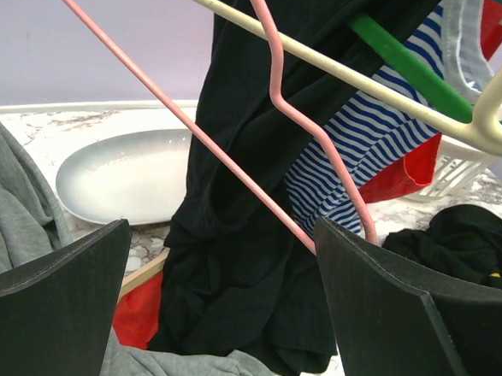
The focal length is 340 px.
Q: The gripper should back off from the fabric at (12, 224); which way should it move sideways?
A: right
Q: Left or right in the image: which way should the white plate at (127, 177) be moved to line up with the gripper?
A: right
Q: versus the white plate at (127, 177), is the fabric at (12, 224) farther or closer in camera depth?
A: closer
